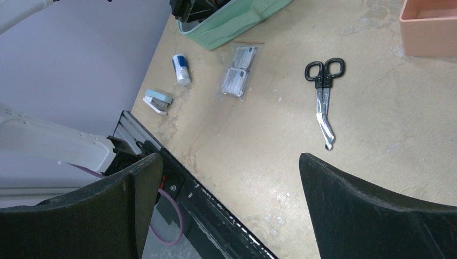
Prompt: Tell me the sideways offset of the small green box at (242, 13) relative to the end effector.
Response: 1.9 centimetres right

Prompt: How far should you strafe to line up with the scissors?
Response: 14.8 centimetres right

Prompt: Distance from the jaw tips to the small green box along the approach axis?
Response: 36.5 centimetres

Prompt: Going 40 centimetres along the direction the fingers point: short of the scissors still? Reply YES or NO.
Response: NO

